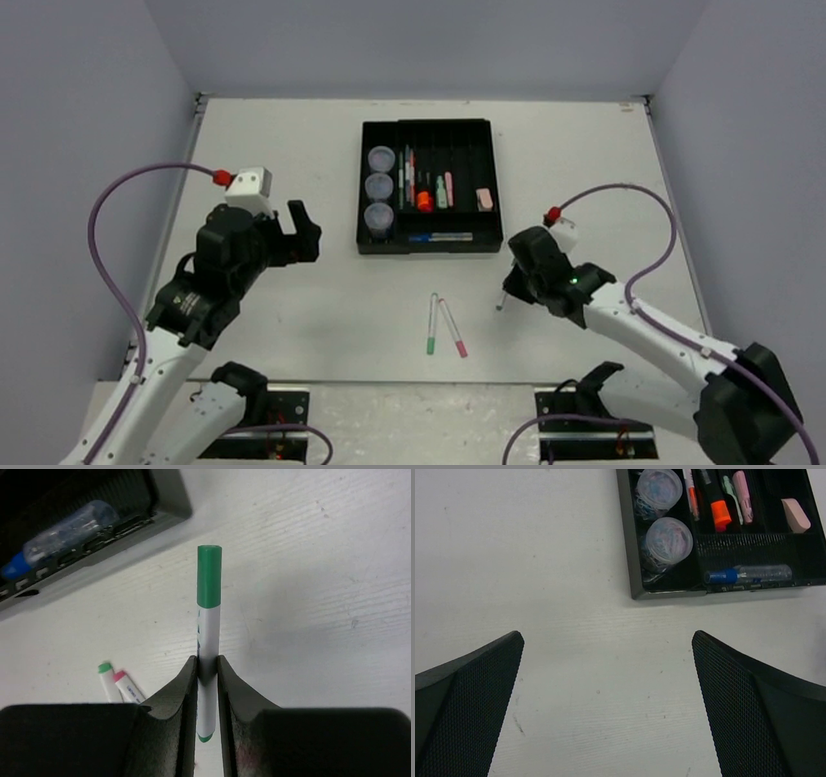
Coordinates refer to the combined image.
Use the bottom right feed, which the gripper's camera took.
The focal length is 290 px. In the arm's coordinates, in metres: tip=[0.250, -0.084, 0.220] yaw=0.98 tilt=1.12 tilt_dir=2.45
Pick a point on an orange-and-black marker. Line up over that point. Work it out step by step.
Orange-and-black marker: at (720, 510)
Going straight down, the gripper lands at: (573, 668)
Error right in the image ≈ 0.192 m
Error up in the image ≈ 0.220 m
Image right, in the arm's axes = (cos(yaw), sin(yaw)) = (cos(0.98), sin(0.98)) = (0.557, 0.830)
Image up, in the arm's axes = (-sin(yaw), cos(yaw)) = (-0.830, 0.557)
Move = error right × image right + error up × image up = 0.192 × (0.557, 0.830) + 0.220 × (-0.830, 0.557) = (-0.076, 0.282) m
New position = tip + move = (0.250, -0.084) + (-0.076, 0.282) = (0.174, 0.198) m
Length of the move = √((-0.076)² + 0.282²) = 0.292 m
Lined up to begin with (within 0.02 m)? 0.292 ≥ 0.02, so no
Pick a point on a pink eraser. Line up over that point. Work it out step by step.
Pink eraser: at (796, 514)
Going straight down, the gripper lands at: (573, 668)
Error right in the image ≈ 0.320 m
Error up in the image ≈ 0.232 m
Image right, in the arm's axes = (cos(yaw), sin(yaw)) = (cos(0.98), sin(0.98)) = (0.557, 0.830)
Image up, in the arm's axes = (-sin(yaw), cos(yaw)) = (-0.830, 0.557)
Move = error right × image right + error up × image up = 0.320 × (0.557, 0.830) + 0.232 × (-0.830, 0.557) = (-0.014, 0.395) m
New position = tip + move = (0.250, -0.084) + (-0.014, 0.395) = (0.236, 0.311) m
Length of the move = √((-0.014)² + 0.395²) = 0.395 m
Lined up to begin with (within 0.02 m)? 0.395 ≥ 0.02, so no
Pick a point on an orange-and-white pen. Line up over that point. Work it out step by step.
Orange-and-white pen: at (688, 470)
Going straight down, the gripper lands at: (573, 668)
Error right in the image ≈ 0.159 m
Error up in the image ≈ 0.301 m
Image right, in the arm's axes = (cos(yaw), sin(yaw)) = (cos(0.98), sin(0.98)) = (0.557, 0.830)
Image up, in the arm's axes = (-sin(yaw), cos(yaw)) = (-0.830, 0.557)
Move = error right × image right + error up × image up = 0.159 × (0.557, 0.830) + 0.301 × (-0.830, 0.557) = (-0.161, 0.300) m
New position = tip + move = (0.250, -0.084) + (-0.161, 0.300) = (0.089, 0.216) m
Length of the move = √((-0.161)² + 0.300²) = 0.340 m
Lined up to begin with (within 0.02 m)? 0.340 ≥ 0.02, so no
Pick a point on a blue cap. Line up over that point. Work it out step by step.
Blue cap: at (723, 576)
Going straight down, the gripper lands at: (573, 668)
Error right in the image ≈ 0.195 m
Error up in the image ≈ 0.125 m
Image right, in the arm's axes = (cos(yaw), sin(yaw)) = (cos(0.98), sin(0.98)) = (0.557, 0.830)
Image up, in the arm's axes = (-sin(yaw), cos(yaw)) = (-0.830, 0.557)
Move = error right × image right + error up × image up = 0.195 × (0.557, 0.830) + 0.125 × (-0.830, 0.557) = (0.005, 0.231) m
New position = tip + move = (0.250, -0.084) + (0.005, 0.231) = (0.255, 0.147) m
Length of the move = √(0.005² + 0.231²) = 0.231 m
Lined up to begin with (within 0.02 m)? 0.231 ≥ 0.02, so no
